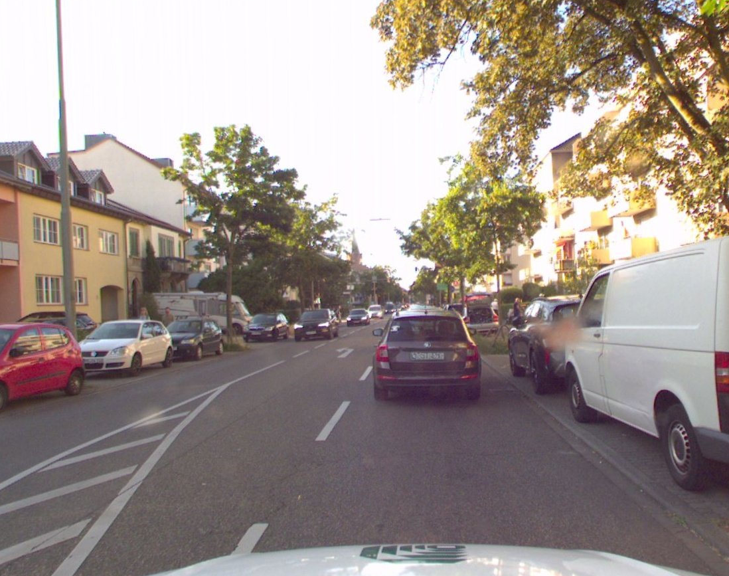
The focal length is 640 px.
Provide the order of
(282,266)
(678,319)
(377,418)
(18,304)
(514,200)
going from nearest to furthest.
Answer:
(678,319), (377,418), (514,200), (18,304), (282,266)

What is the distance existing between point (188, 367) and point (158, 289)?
26807 mm

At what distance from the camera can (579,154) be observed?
15003 millimetres

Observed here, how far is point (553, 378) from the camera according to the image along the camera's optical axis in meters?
10.7

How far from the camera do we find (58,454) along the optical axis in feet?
24.5

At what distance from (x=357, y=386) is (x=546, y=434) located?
5.49m

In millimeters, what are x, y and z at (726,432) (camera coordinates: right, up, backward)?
(2510, -986, -4279)

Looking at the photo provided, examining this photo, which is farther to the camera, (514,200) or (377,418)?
(514,200)

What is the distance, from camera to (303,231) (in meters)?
40.8

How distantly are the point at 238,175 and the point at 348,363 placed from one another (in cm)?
1295

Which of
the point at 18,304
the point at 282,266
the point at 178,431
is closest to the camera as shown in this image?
the point at 178,431

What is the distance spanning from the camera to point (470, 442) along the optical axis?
7036 millimetres

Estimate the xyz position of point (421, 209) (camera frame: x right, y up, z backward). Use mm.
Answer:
(4641, 6054, -50467)

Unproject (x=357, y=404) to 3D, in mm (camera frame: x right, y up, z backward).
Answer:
(-71, -1794, -9967)

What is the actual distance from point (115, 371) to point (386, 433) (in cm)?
1145

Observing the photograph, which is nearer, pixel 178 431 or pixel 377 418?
pixel 178 431

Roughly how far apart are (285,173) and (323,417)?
18.8 m

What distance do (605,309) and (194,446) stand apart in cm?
476

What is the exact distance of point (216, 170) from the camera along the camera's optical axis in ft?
89.9

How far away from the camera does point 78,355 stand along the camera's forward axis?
45.2 feet

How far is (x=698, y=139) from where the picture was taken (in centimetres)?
1079

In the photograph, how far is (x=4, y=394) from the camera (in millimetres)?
11499

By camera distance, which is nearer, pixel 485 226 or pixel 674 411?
pixel 674 411
